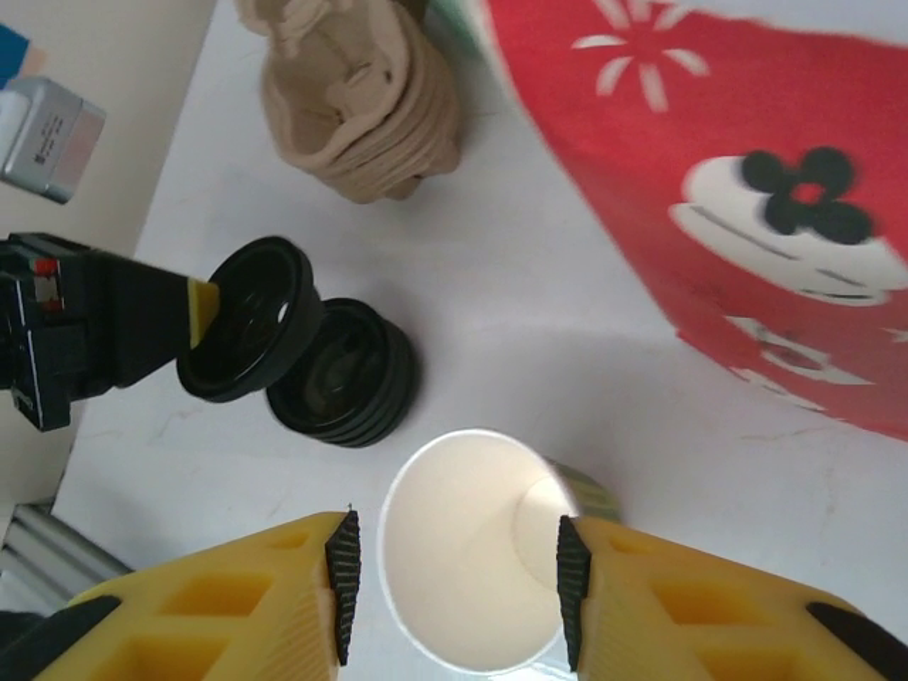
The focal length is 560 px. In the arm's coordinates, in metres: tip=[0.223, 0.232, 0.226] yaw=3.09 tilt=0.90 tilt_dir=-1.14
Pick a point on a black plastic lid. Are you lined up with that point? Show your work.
Black plastic lid: pixel (263, 280)
Going straight down, the gripper lands at: (679, 521)
Offset right in the image ≈ -0.181 m
Offset up in the image ≈ 0.123 m
Image right, in the arm's axes = (cos(yaw), sin(yaw)) = (cos(3.09), sin(3.09)) = (-0.999, 0.052)
Image up, in the arm's axes = (-sin(yaw), cos(yaw)) = (-0.052, -0.999)
Move = offset right · image right + offset up · image up = -0.181 · (-0.999, 0.052) + 0.123 · (-0.052, -0.999) = (0.174, -0.132) m
New position = tip + move = (0.223, 0.232) + (0.174, -0.132) = (0.397, 0.100) m
Distance to move = √(0.174² + (-0.132)²) = 0.218 m
Lined up (within 0.02 m)? 0.218 ≥ 0.02, so no
